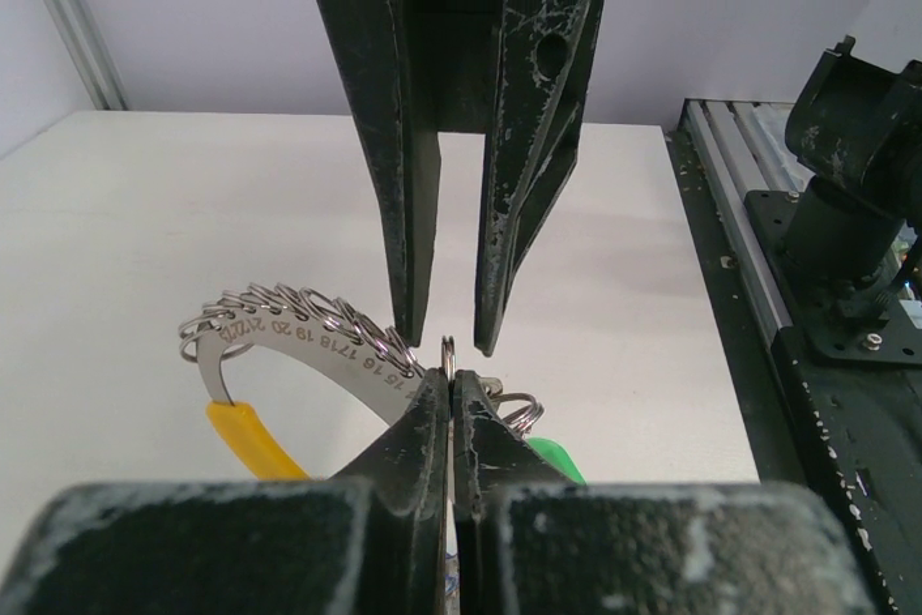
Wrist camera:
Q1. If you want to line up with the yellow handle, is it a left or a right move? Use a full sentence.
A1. Relative to the gripper, the yellow handle is on the left.

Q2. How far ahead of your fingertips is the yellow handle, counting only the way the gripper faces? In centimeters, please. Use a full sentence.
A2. The remaining forward travel before the fingers are even with the yellow handle is 0.6 centimeters.

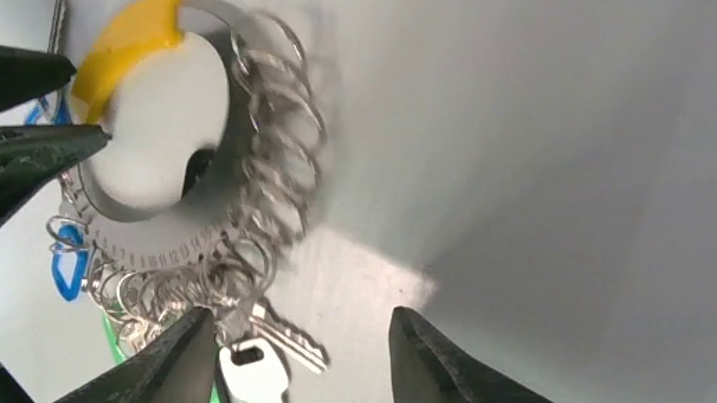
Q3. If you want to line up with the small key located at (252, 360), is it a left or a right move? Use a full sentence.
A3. Relative to the gripper, the small key located at (252, 360) is on the left.

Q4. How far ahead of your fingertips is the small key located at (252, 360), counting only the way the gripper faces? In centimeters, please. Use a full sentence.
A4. The remaining forward travel before the fingers are even with the small key located at (252, 360) is 1.8 centimeters.

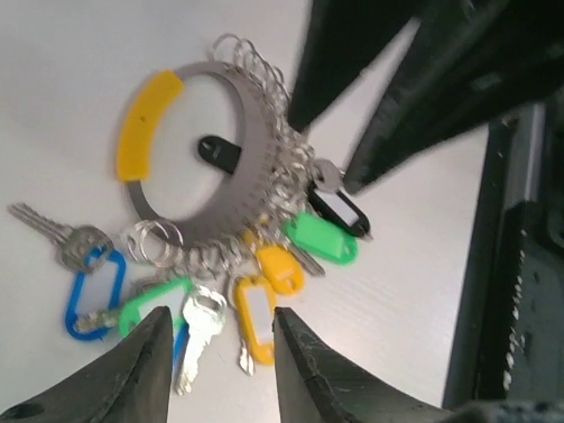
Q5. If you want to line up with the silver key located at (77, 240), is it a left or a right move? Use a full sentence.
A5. Relative to the gripper, the silver key located at (77, 240) is on the left.

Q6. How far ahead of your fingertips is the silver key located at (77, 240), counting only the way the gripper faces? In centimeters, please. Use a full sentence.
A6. The remaining forward travel before the fingers are even with the silver key located at (77, 240) is 8.0 centimeters.

